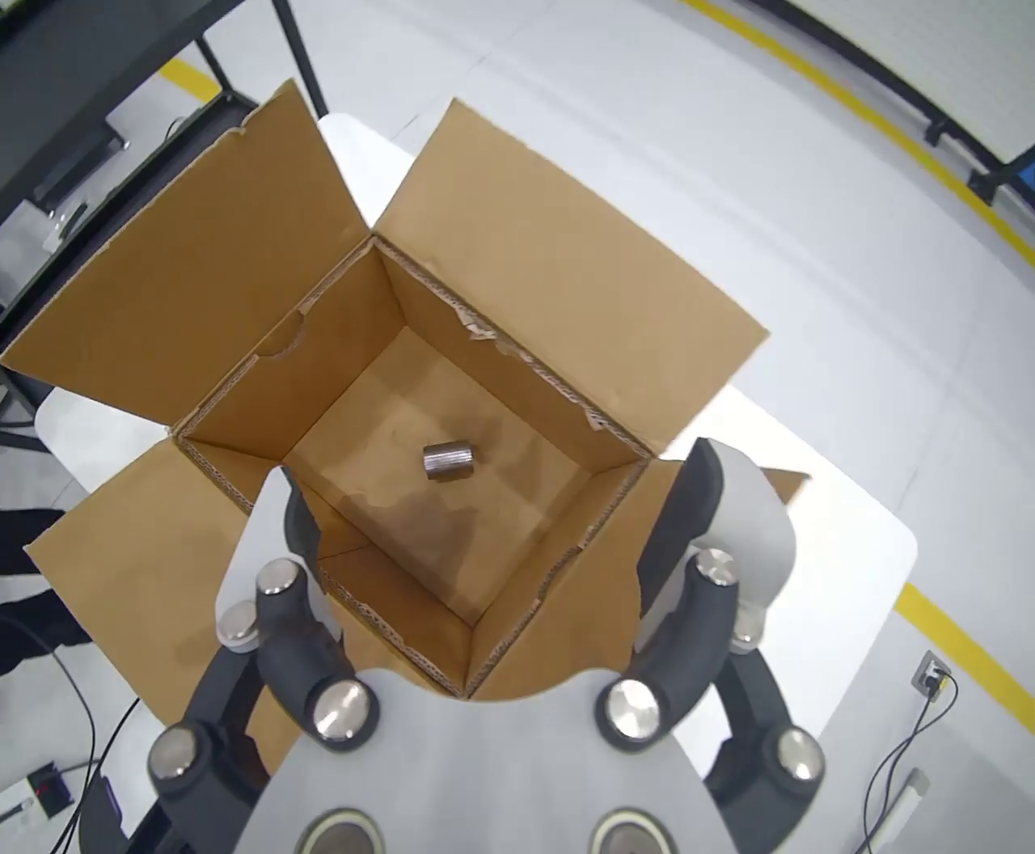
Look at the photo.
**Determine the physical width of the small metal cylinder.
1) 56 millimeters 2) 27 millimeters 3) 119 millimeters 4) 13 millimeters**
1

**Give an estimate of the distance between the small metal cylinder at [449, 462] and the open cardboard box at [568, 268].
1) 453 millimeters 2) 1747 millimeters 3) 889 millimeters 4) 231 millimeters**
4

